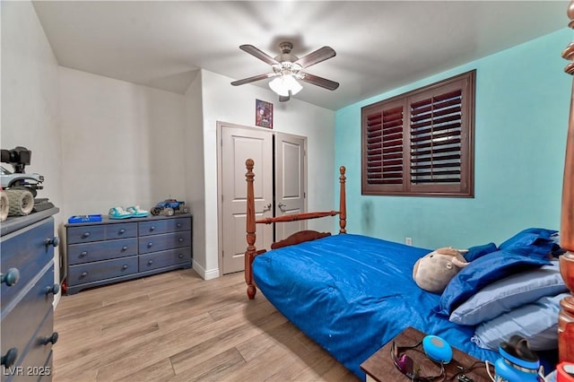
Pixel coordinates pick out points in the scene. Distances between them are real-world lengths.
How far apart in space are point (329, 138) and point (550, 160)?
9.07 ft

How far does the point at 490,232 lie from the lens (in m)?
2.47

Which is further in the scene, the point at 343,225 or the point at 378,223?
the point at 378,223

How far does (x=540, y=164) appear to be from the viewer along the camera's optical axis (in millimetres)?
2148

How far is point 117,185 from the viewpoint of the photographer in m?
3.05

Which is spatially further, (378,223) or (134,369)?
(378,223)

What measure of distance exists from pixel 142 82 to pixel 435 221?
4392mm

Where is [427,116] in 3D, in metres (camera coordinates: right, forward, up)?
(1.87, 2.97, 1.00)

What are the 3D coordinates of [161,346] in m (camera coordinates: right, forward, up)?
(-0.91, 1.62, -1.13)

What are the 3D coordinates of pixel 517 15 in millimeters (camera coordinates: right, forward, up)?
(1947, 1877, 1479)

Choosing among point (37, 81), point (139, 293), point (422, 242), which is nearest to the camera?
point (37, 81)

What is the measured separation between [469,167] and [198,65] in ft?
11.2

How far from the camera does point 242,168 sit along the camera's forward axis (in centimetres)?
311

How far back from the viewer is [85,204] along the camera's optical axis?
286cm

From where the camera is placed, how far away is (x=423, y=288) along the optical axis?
1.33 m

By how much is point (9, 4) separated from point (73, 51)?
102 cm

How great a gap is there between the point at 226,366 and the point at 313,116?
3597mm

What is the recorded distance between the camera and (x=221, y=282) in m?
2.72

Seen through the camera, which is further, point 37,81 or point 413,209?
point 413,209

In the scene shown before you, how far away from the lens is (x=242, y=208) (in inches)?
123

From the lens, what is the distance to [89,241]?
2512mm

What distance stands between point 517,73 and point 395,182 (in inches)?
66.3

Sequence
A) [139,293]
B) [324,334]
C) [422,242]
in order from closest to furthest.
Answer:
[324,334]
[139,293]
[422,242]
